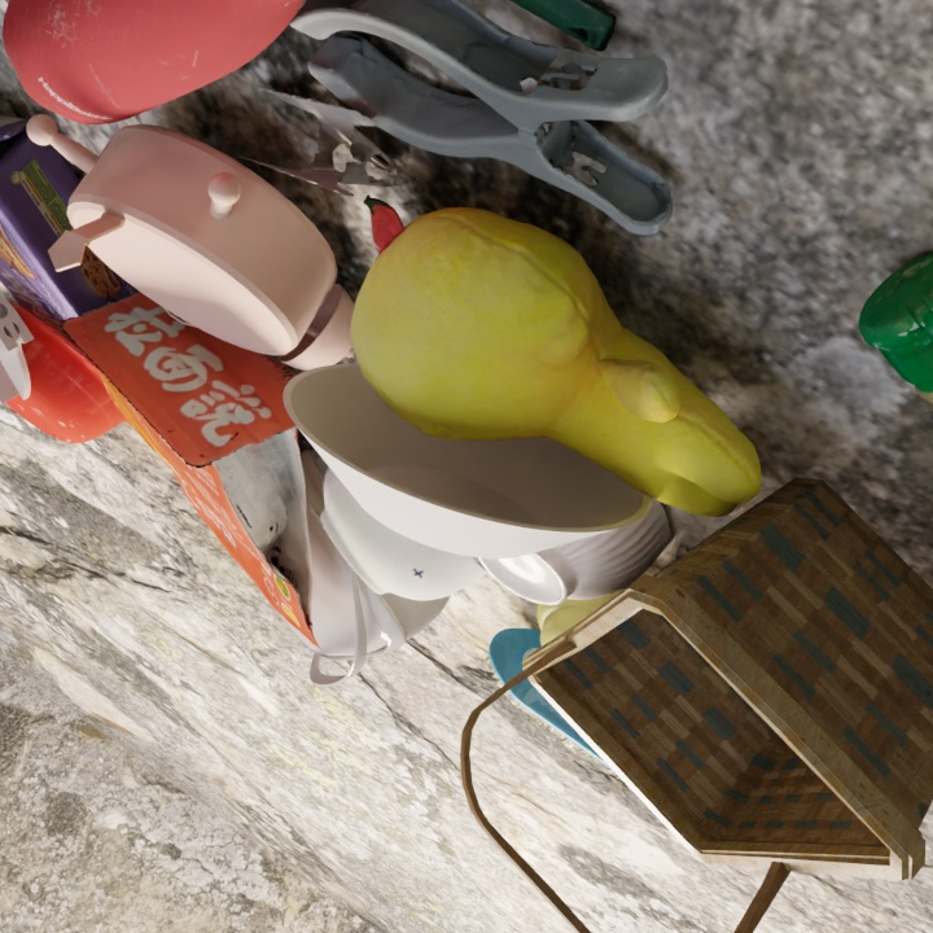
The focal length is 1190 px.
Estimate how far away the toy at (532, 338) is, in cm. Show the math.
Edges: (351, 328), (757, 452)
Physical span across the line of sight ≈ 18.4 cm
Apparent span = √((757 − 351)² + (452 − 328)²) = 425 px
Distance = focal length × physical span ÷ apparent span = 1190 × 18.4 ÷ 425 = 51.5 cm
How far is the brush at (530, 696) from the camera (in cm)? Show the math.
Edges: (530, 628), (598, 761)
Physical span across the line of sight ≈ 10.2 cm
Apparent span = √((598 − 530)² + (761 − 628)²) = 149 px
Distance = focal length × physical span ÷ apparent span = 1190 × 10.2 ÷ 149 = 81.5 cm
